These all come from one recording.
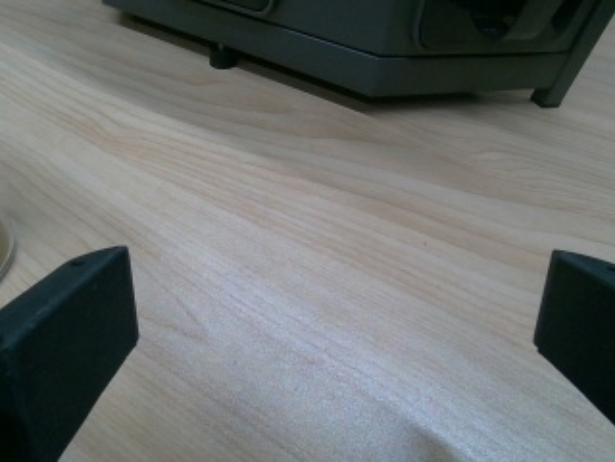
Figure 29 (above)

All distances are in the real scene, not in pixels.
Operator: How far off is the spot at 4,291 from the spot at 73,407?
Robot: 3.3 in
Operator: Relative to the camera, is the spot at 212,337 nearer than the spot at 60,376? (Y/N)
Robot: N
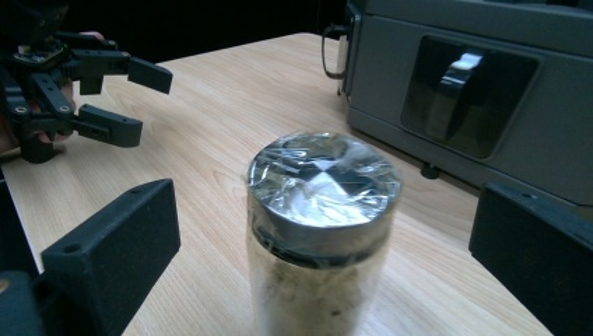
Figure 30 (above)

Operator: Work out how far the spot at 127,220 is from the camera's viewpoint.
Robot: 2.5 in
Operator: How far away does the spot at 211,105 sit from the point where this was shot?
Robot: 14.3 in
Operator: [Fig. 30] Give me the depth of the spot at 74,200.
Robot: 9.1 in
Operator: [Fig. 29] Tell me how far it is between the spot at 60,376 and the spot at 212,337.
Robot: 2.4 in
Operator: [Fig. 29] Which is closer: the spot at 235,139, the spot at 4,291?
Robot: The spot at 4,291
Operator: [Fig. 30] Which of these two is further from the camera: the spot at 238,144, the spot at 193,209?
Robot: The spot at 238,144
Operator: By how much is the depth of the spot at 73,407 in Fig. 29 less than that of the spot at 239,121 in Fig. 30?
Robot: 10.4 in
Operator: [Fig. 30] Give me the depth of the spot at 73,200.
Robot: 9.1 in
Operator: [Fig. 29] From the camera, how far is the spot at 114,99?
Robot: 8.3 in
